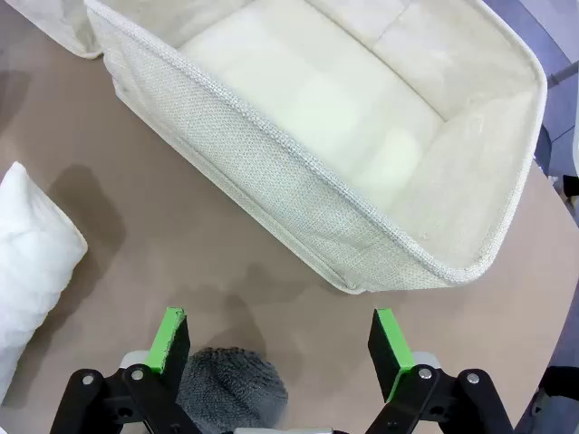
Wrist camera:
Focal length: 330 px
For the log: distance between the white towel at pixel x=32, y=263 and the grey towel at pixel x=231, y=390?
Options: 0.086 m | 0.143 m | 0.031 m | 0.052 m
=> 0.143 m
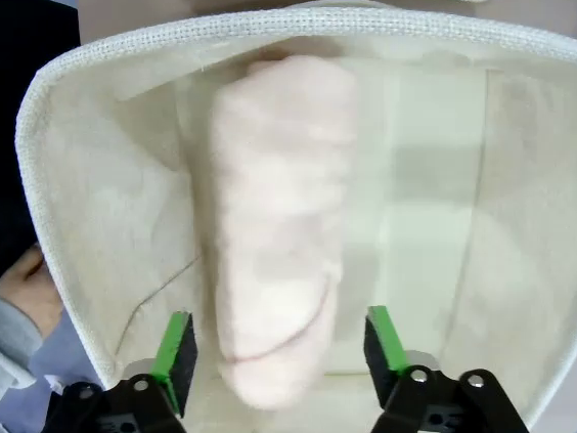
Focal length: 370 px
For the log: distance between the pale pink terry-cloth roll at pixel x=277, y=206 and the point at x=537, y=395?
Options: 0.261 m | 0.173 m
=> 0.173 m
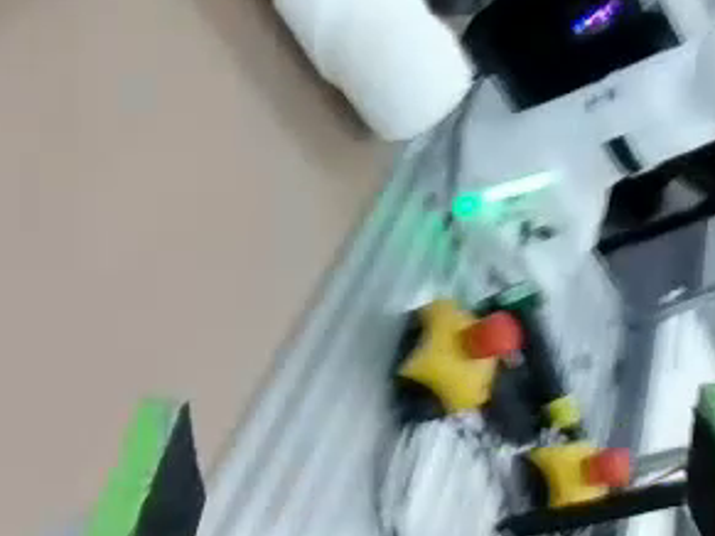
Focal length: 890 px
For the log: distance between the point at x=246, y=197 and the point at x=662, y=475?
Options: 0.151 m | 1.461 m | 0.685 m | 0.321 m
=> 0.685 m
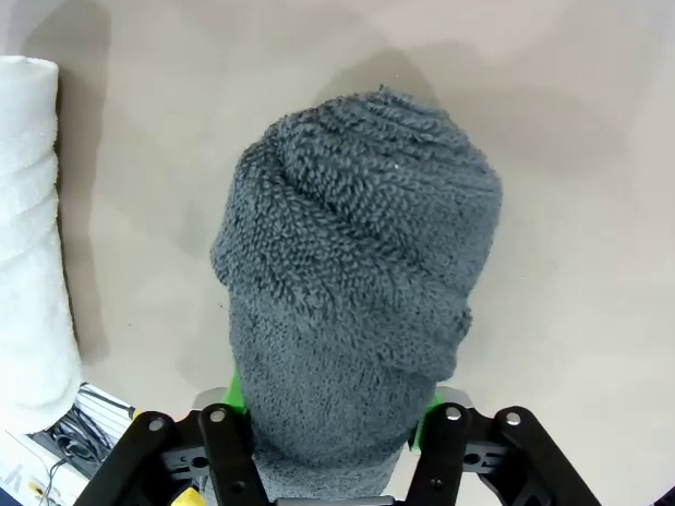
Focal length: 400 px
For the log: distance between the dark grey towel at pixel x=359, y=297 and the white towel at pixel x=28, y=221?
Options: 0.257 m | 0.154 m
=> 0.154 m
